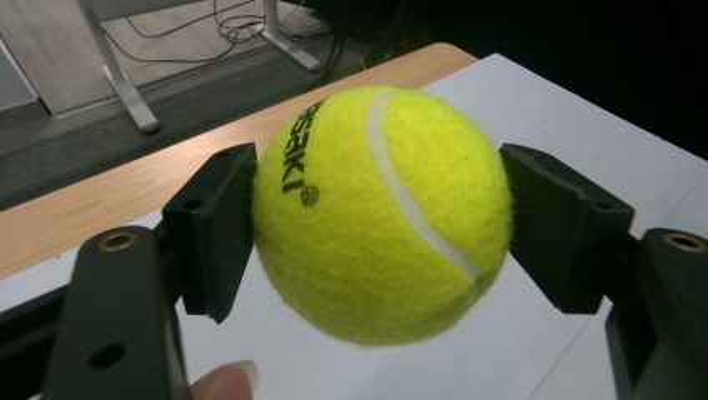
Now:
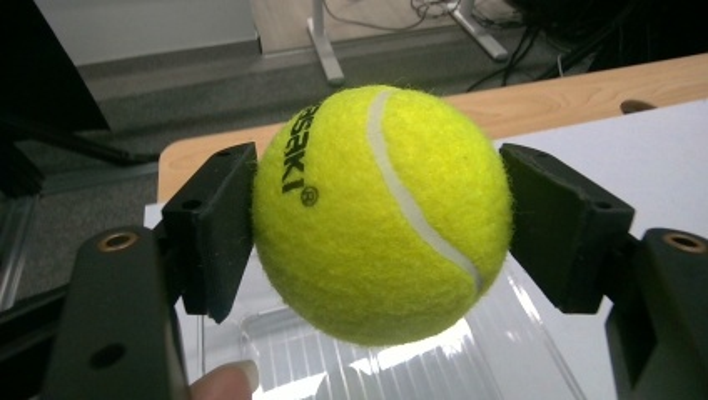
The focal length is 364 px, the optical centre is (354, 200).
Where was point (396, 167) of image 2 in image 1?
moved
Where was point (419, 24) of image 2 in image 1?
[232, 50]
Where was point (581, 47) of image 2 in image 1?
[377, 46]
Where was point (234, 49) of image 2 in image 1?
[9, 117]
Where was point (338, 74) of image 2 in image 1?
[150, 119]
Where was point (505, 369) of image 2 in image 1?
out of view
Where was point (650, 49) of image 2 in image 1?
[428, 40]
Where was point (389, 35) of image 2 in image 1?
[202, 67]
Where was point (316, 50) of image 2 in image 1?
[120, 99]
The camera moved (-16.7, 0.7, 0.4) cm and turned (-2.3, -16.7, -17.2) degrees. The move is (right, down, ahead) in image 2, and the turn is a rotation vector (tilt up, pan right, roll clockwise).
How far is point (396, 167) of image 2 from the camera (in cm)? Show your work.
Same point in image 1: it moved, so can't triangulate
Estimated depth: about 6.4 cm
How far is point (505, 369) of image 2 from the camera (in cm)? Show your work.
Same point in image 1: out of view, so can't triangulate
Estimated depth: about 23.0 cm
